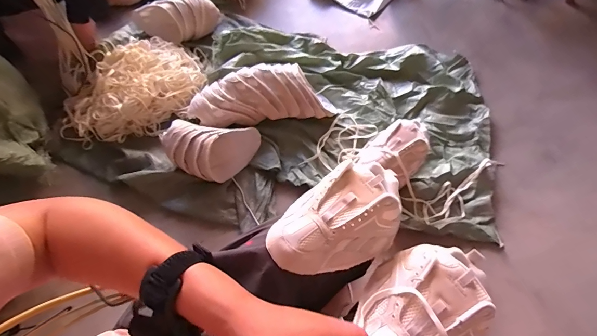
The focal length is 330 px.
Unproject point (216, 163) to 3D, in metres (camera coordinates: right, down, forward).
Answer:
(-0.243, -0.015, 0.986)

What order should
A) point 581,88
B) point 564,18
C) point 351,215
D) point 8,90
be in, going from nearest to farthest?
point 351,215 → point 8,90 → point 581,88 → point 564,18

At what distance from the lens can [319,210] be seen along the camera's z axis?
0.496 meters

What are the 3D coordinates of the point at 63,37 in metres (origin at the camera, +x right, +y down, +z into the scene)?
(-0.783, -0.434, 1.115)

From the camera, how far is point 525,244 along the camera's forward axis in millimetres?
1031

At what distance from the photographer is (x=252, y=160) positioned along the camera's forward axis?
1.063m

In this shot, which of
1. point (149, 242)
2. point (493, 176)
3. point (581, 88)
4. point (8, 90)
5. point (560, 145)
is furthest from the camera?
point (581, 88)

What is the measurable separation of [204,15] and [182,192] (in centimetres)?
70.7

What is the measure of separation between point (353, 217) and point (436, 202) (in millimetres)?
641

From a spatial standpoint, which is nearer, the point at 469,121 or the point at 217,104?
the point at 217,104

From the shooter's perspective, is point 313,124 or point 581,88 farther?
point 581,88

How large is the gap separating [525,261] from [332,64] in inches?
35.07

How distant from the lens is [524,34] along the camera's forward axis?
4.666 ft

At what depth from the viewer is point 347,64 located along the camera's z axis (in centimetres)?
122.0

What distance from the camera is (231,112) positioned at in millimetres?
1058

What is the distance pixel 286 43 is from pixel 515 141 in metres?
0.891

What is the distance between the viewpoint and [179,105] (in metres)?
1.123

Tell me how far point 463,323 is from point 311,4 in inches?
54.63

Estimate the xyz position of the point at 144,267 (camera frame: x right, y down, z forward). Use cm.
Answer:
(-12.5, 8.1, 27.2)

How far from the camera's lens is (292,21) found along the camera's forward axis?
1.415m

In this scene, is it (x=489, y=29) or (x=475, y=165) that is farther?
(x=489, y=29)

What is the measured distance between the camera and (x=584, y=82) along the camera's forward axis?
1292 mm

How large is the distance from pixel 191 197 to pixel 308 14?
93.3 cm
